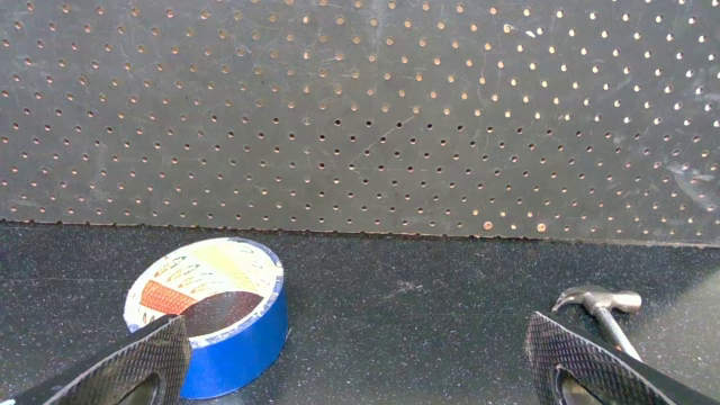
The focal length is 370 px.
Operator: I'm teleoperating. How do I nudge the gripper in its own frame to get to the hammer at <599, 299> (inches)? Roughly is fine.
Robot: 7 to the right, 5 down, 5 forward
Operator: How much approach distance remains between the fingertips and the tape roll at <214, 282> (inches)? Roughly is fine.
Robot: 5
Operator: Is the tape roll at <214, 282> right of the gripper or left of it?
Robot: left
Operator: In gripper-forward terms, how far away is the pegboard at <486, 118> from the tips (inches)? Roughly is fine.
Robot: 9
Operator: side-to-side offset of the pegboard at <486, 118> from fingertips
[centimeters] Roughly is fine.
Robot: 10 to the right
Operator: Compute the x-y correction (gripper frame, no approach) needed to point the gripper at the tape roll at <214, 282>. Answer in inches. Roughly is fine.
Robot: 4 to the left, 4 down
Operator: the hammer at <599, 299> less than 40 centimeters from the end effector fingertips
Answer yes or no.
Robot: Yes.
